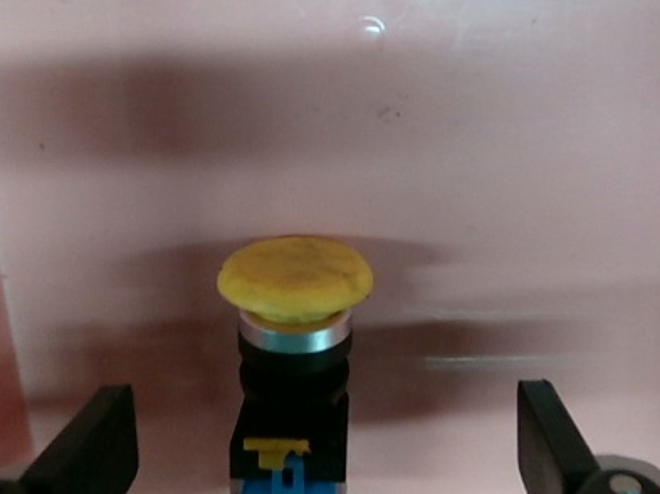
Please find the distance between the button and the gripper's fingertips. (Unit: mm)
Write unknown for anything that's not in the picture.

13 millimeters

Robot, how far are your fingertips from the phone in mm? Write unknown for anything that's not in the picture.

unknown

